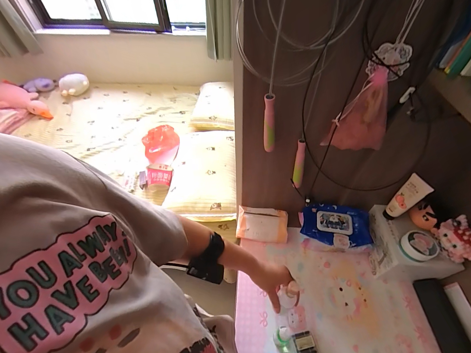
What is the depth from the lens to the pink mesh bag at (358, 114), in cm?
40.6
